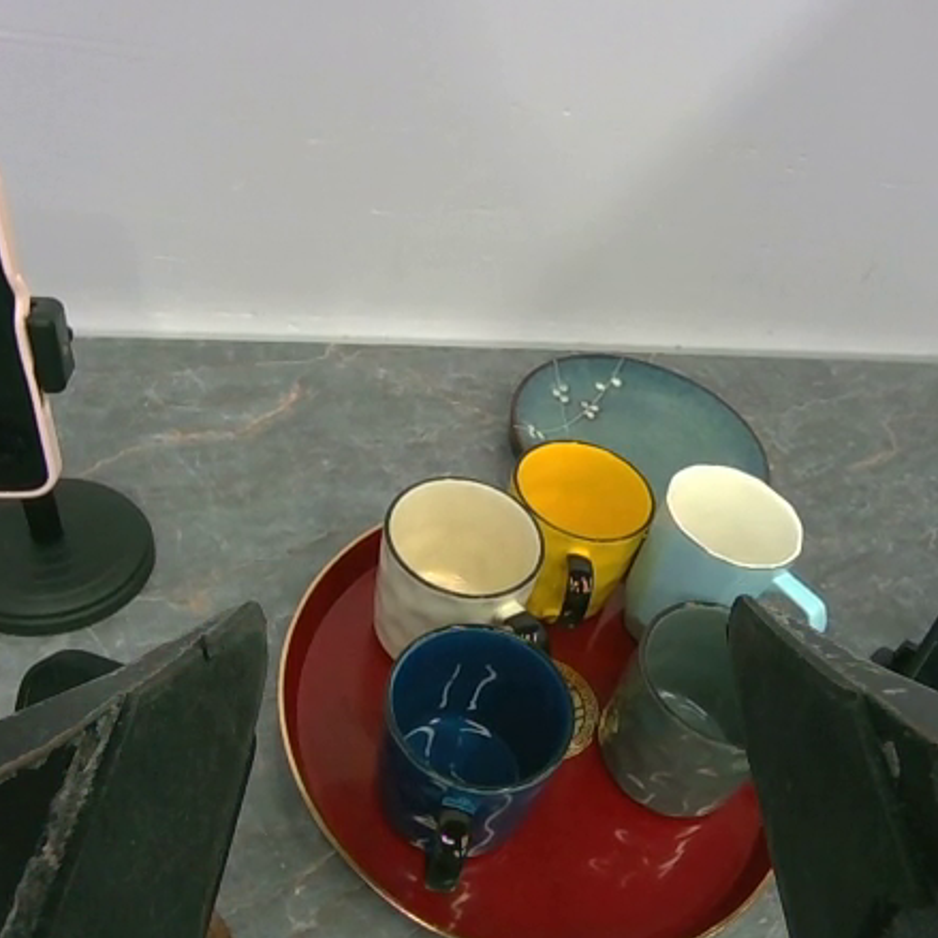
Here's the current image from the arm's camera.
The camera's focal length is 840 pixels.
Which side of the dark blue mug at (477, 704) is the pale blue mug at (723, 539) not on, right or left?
Left.
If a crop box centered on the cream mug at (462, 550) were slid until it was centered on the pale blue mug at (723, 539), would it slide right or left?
Right.
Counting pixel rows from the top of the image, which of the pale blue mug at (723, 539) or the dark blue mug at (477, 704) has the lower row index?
The pale blue mug.
